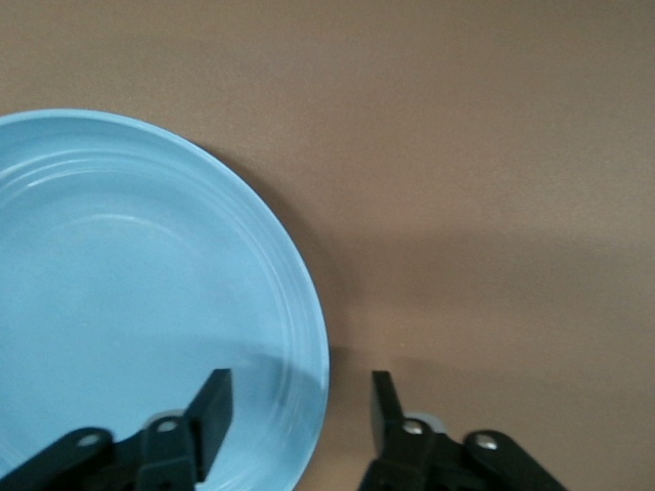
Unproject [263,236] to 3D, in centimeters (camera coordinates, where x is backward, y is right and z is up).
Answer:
(-16.3, -2.7, 0.4)

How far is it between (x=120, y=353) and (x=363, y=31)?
0.18 m

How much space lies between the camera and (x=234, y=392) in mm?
180

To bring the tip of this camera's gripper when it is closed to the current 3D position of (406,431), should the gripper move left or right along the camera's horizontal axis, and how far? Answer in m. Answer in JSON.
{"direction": "right", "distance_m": 0.033}

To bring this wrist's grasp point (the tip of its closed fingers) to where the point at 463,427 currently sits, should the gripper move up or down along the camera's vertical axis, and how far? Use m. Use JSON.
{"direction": "down", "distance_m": 0.023}

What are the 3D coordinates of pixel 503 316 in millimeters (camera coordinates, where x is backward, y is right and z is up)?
(-174, 76, -31)

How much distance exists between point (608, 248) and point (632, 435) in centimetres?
8.7

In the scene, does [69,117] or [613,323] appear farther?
[613,323]

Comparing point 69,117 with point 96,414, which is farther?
point 96,414

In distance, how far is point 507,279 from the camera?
17.2cm

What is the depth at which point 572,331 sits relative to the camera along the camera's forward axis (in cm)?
17.3

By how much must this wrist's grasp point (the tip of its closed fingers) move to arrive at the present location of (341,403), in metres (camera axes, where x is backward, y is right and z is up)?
(-0.019, 0.016, -0.012)

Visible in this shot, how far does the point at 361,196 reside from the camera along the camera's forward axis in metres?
0.17

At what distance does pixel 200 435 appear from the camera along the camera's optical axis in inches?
4.73

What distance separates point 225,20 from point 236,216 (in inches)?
3.23

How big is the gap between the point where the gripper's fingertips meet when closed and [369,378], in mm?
33

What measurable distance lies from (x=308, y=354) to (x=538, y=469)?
0.09m

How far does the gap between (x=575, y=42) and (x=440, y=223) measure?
0.09 metres

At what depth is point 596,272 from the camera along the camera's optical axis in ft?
0.56

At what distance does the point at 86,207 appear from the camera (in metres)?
0.17

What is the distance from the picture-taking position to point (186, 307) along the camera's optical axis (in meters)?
0.17

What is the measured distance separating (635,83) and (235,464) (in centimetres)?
23.8

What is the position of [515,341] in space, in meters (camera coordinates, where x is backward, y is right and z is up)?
(-0.175, 0.082, -0.042)

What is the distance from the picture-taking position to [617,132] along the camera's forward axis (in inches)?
6.38
